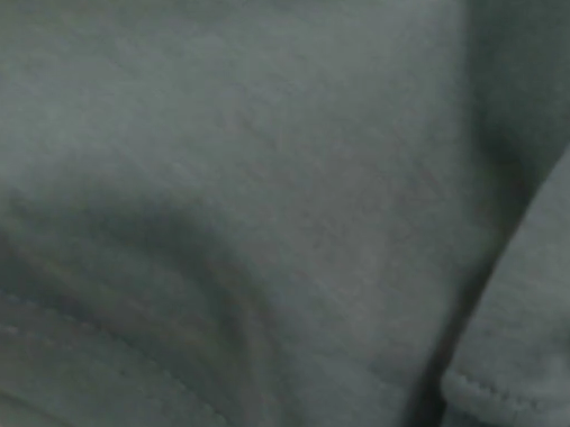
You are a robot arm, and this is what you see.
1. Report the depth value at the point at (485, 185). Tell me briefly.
That's 14.3 centimetres.
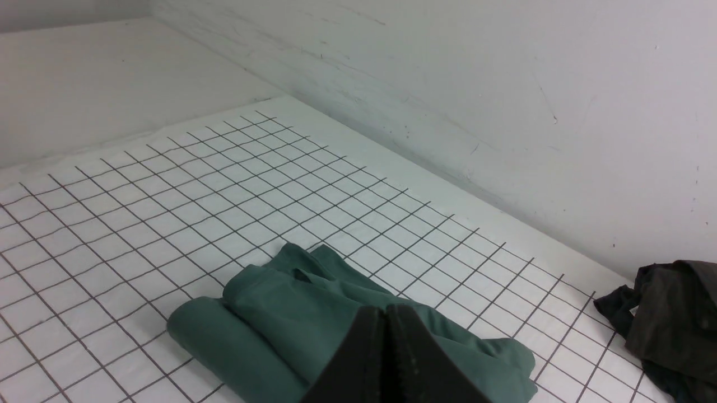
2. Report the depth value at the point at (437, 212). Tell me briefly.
That's 84.4 centimetres.
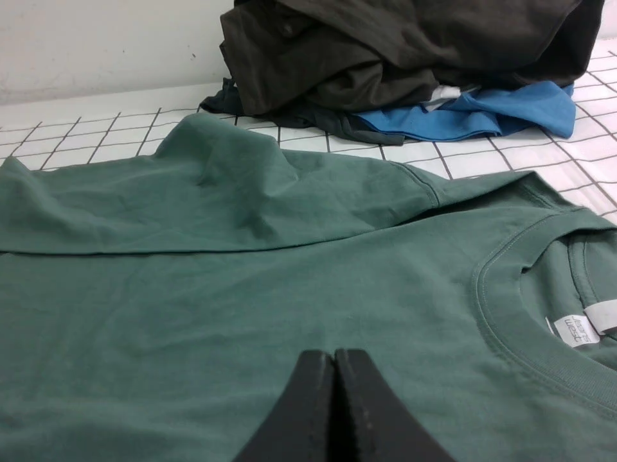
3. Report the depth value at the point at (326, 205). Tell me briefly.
That's 43.2 centimetres.
